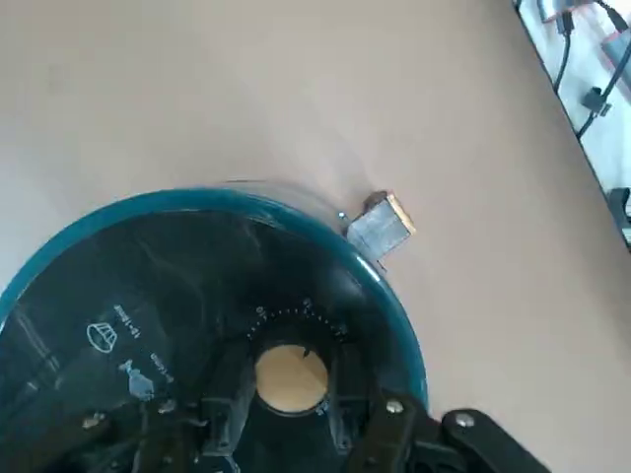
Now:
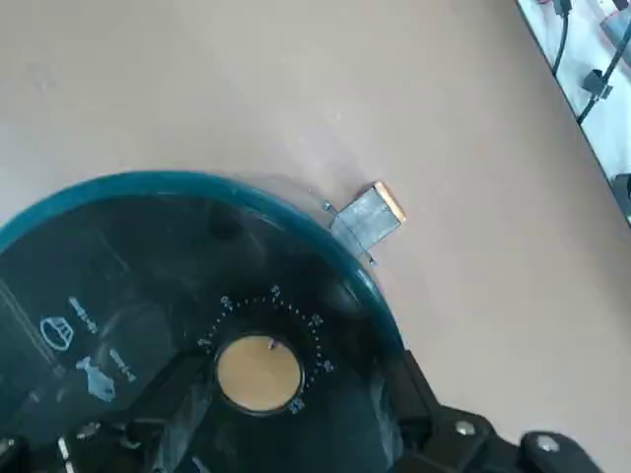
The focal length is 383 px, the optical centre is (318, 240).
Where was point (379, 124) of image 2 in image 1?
[387, 135]
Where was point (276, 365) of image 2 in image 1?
[307, 372]
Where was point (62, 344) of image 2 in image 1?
[106, 347]
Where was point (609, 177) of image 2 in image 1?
[606, 191]
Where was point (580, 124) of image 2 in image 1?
[579, 139]
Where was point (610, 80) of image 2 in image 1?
[609, 98]
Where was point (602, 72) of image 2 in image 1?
[602, 90]
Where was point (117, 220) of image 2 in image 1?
[160, 235]
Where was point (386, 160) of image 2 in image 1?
[393, 169]
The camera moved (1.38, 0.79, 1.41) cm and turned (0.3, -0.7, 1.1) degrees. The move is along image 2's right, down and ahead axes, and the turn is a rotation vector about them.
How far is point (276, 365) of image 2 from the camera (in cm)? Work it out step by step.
In image 1: (307, 372)
Lens distortion: small
Corrected for the turn = (307, 372) rotated by (-0.3, 0.7, -1.1) degrees = (314, 374)
Shift in x = 314 − 276 = 38 px
Pixels from centre = 314 − 318 = -4 px
Depth = (focal length × move right − pixels from centre × move ahead) / shift = (383 × 1.38 − (-4) × 1.41) / 38 = (528.54 − (-5.64)) / 38 = 534.18 / 38 = 14.1 cm
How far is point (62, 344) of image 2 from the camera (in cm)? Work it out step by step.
In image 1: (106, 347)
Lens distortion: small
Corrected for the turn = (106, 347) rotated by (-0.3, 0.7, -1.1) degrees = (114, 352)
Shift in x = 114 − 62 = 52 px
Pixels from centre = 114 − 318 = -204 px
Depth = (focal length × move right − pixels from centre × move ahead) / shift = (383 × 1.38 − (-204) × 1.41) / 52 = (528.54 − (-287.64)) / 52 = 816.18 / 52 = 15.7 cm
